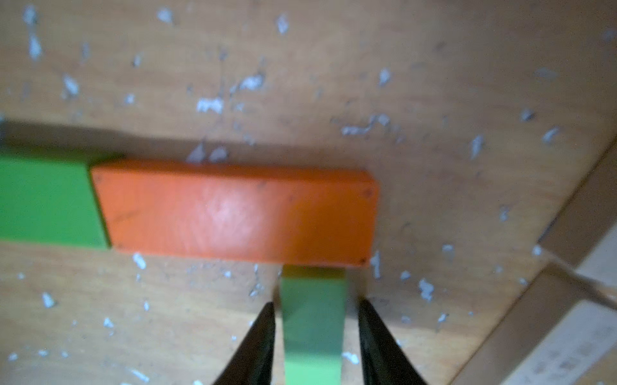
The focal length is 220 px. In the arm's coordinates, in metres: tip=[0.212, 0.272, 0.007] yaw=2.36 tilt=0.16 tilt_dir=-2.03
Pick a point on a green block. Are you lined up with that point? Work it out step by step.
Green block: pixel (311, 333)
Spot straight below the gripper: (313, 313)
Gap right in the image ≈ -0.001 m
Gap up in the image ≈ -0.001 m
Image right, in the arm's axes = (cos(yaw), sin(yaw)) = (cos(2.36), sin(2.36)) = (-0.710, 0.704)
Image up, in the arm's axes = (-sin(yaw), cos(yaw)) = (-0.704, -0.710)
Move = gap right × image right + gap up × image up = -0.001 × (-0.710, 0.704) + (-0.001) × (-0.704, -0.710) = (0.001, 0.000) m
Goal = tip + move = (0.212, 0.272) + (0.001, 0.000) = (0.213, 0.272) m
Length of the move = √(0.001² + 0.000²) = 0.001 m
Lined up (within 0.02 m)? 0.001 < 0.02, so yes
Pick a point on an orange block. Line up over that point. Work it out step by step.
Orange block: pixel (233, 214)
Spot straight below the gripper: (313, 313)
Gap right in the image ≈ -0.026 m
Gap up in the image ≈ 0.049 m
Image right, in the arm's axes = (cos(yaw), sin(yaw)) = (cos(2.36), sin(2.36)) = (-0.710, 0.704)
Image up, in the arm's axes = (-sin(yaw), cos(yaw)) = (-0.704, -0.710)
Move = gap right × image right + gap up × image up = -0.026 × (-0.710, 0.704) + 0.049 × (-0.704, -0.710) = (-0.016, -0.053) m
Goal = tip + move = (0.212, 0.272) + (-0.016, -0.053) = (0.196, 0.219) m
Length of the move = √((-0.016)² + (-0.053)²) = 0.055 m
Lined up before moving (within 0.02 m)? 0.055 ≥ 0.02, so no
